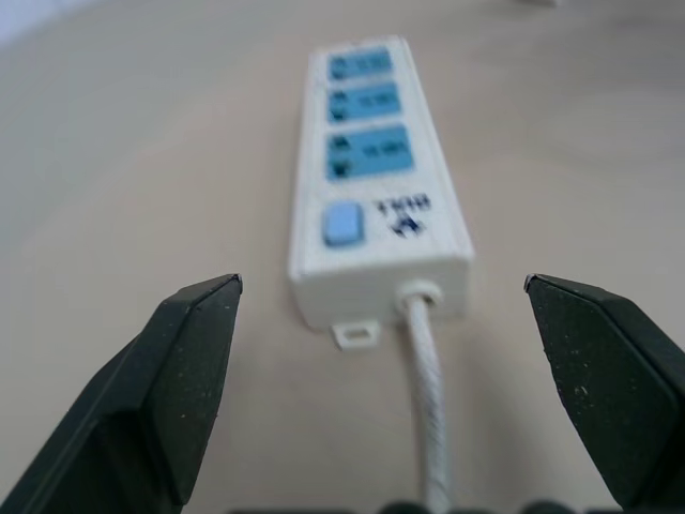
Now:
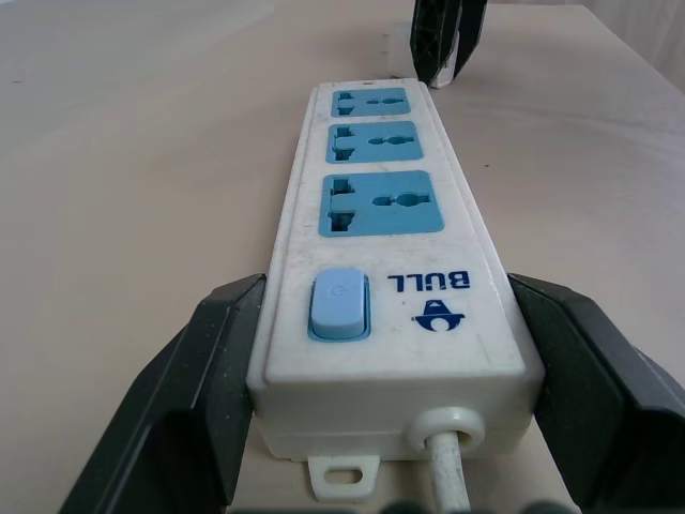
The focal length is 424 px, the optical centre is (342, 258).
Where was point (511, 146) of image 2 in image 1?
[588, 55]
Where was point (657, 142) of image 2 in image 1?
out of view
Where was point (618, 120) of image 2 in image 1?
out of view
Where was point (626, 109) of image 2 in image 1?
out of view
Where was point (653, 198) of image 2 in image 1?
out of view
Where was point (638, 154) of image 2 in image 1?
out of view
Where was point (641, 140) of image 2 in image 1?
out of view
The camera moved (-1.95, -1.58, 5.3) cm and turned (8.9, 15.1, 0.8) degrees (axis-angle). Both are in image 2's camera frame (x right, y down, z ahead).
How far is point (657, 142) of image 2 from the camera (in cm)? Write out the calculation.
In image 1: out of view, so can't triangulate
Depth ~ 22.2 cm
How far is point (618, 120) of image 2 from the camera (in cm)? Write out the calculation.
In image 1: out of view, so can't triangulate
Depth ~ 24.3 cm
